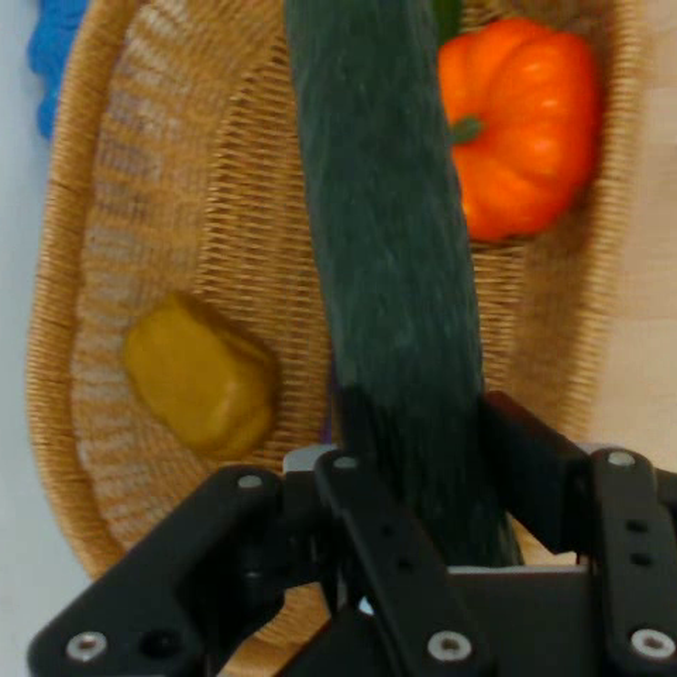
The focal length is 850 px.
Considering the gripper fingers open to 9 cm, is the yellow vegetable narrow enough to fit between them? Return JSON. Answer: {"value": true}
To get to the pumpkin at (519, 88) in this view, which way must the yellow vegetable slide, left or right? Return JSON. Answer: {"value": "right"}
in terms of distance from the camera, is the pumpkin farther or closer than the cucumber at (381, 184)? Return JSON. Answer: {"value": "farther"}
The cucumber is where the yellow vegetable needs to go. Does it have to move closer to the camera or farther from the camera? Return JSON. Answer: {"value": "closer"}
